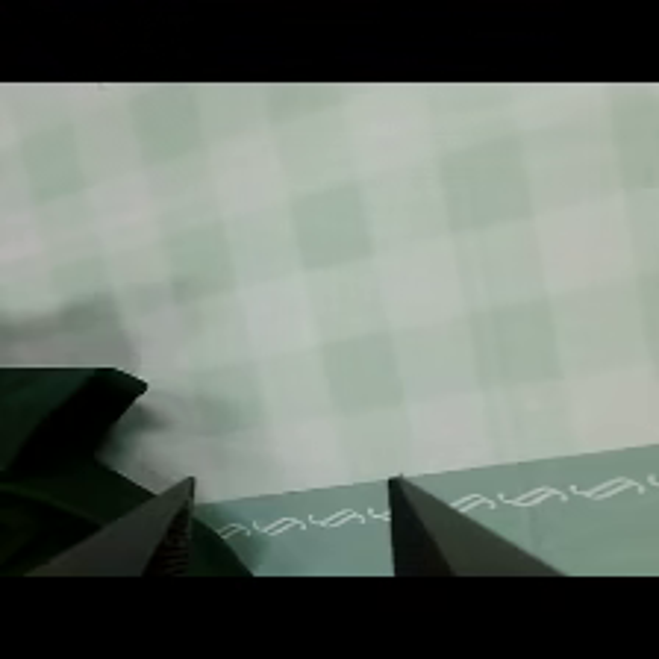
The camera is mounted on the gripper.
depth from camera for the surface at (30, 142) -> Around 40.8 cm.
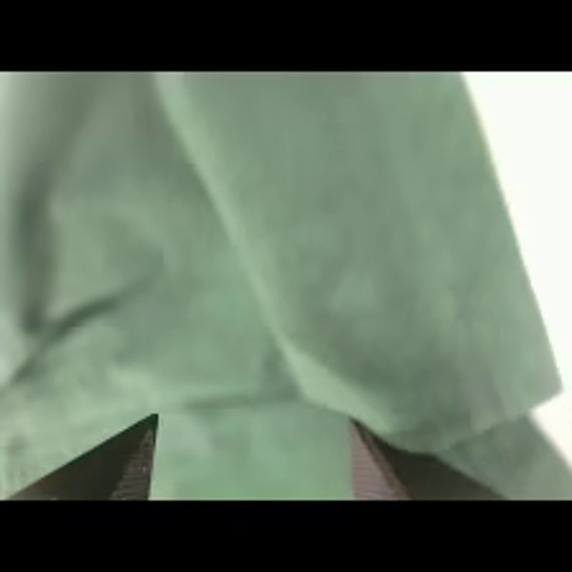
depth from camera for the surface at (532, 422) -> Around 14.9 cm.
